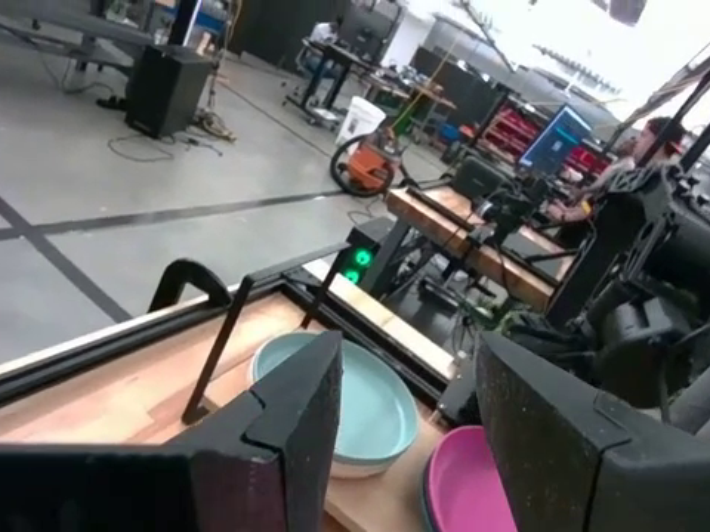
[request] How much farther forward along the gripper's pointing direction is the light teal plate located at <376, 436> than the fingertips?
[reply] 0.313 m
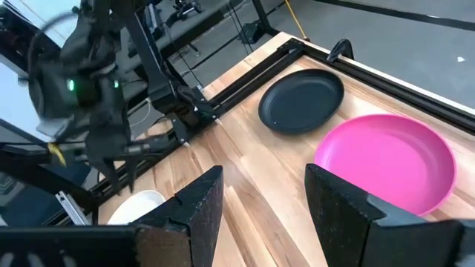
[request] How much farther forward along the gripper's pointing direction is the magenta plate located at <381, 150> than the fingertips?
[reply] 0.283 m
